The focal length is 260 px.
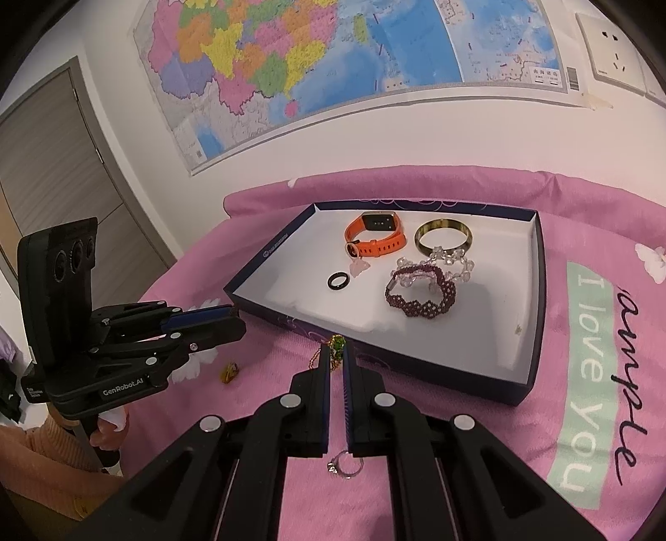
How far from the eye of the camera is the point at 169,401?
0.208 m

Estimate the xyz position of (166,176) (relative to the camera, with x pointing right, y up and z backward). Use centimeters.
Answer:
(-66.9, 39.3, -82.6)

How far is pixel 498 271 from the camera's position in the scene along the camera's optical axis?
0.639ft

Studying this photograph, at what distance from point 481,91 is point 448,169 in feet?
0.399

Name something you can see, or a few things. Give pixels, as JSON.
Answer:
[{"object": "green stone", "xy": [336, 346]}]

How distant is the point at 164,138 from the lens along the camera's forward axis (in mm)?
651

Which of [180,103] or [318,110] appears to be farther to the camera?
[180,103]

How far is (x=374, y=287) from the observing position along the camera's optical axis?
238mm

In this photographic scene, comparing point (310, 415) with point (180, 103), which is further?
point (180, 103)

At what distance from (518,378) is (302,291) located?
8.55 inches

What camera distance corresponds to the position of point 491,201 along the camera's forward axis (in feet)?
0.899

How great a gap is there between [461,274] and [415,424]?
0.558 ft

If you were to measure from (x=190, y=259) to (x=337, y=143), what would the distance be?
36.8 centimetres

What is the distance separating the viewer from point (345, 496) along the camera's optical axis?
108 millimetres

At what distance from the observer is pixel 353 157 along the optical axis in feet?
1.266

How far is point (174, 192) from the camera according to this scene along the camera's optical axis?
87.9cm

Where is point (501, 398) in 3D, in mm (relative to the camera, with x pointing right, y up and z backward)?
(100, -74, -114)

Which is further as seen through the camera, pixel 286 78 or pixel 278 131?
pixel 278 131
